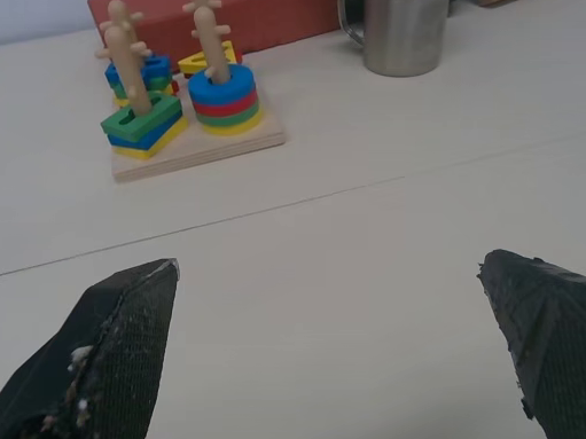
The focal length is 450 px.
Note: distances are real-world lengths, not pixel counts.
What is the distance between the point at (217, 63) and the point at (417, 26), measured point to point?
~17.0 centimetres
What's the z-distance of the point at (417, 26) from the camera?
Estimated at 37.4 centimetres.
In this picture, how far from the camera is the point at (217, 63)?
Depth: 32.4 centimetres.
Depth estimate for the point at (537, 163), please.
That's 29.0 centimetres.
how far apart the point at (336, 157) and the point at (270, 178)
Roughly 5.0 centimetres.
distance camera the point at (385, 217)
Somewhere near 27.1 centimetres.
